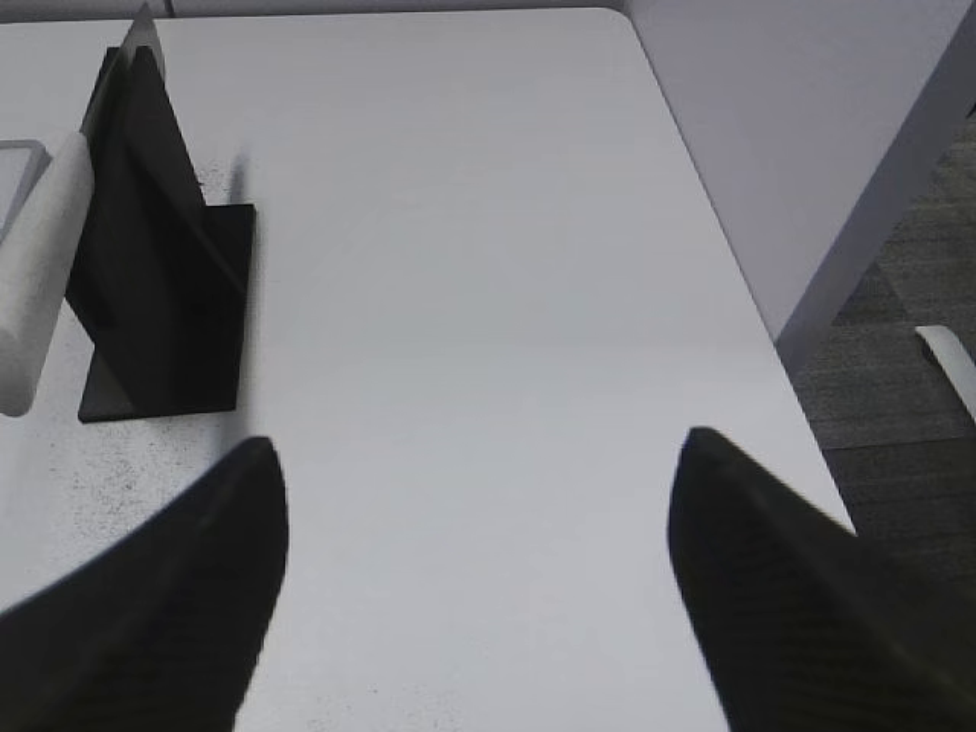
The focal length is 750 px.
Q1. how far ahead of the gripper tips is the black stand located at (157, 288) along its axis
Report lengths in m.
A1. About 0.259 m, forward only.

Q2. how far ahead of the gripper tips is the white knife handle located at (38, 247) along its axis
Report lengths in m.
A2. About 0.163 m, forward only.

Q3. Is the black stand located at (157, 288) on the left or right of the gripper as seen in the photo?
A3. Looks like left.

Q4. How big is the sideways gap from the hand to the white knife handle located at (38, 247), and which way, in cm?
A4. My estimate is 15.6 cm left.

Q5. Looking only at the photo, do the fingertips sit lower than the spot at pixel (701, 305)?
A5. Yes.

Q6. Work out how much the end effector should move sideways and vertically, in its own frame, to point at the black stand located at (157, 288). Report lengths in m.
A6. Move the gripper 0.159 m left and 0.061 m down.

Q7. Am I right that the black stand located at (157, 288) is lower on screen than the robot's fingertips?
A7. No.

